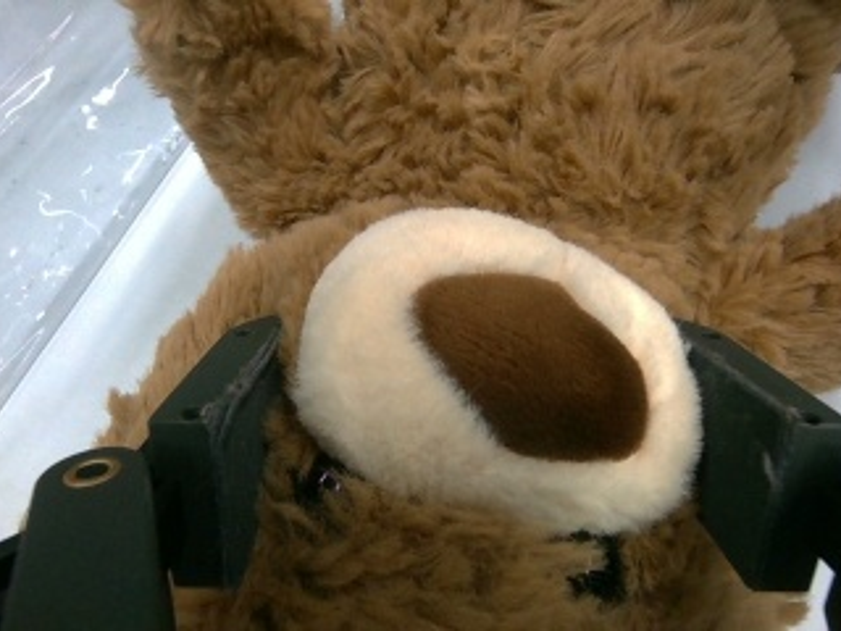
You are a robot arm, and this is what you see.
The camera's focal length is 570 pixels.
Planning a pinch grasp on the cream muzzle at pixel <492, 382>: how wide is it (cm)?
About 6.1cm
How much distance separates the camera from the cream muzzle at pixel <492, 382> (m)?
About 0.082m
